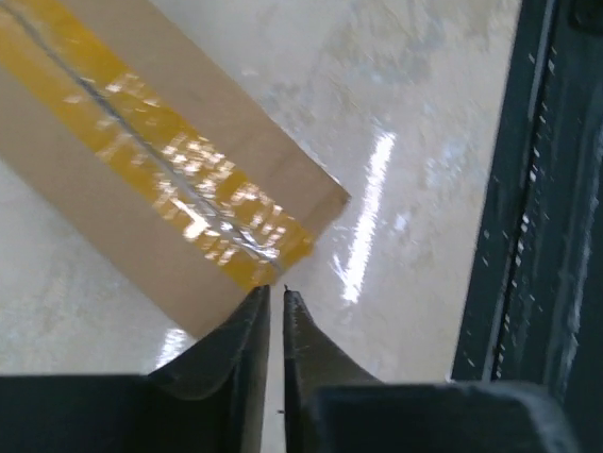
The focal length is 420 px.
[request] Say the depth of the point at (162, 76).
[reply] 21.5 centimetres.
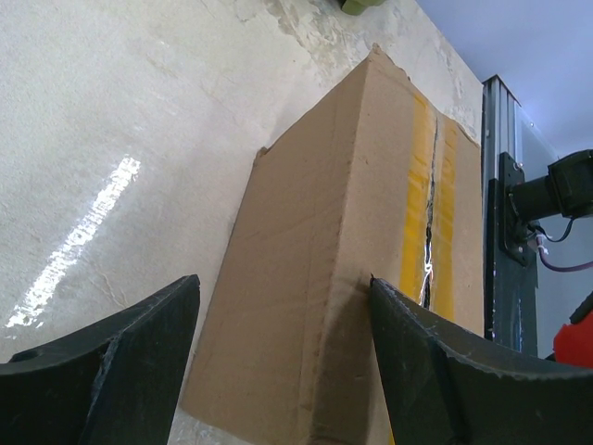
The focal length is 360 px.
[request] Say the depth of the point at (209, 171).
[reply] 27.8 centimetres.
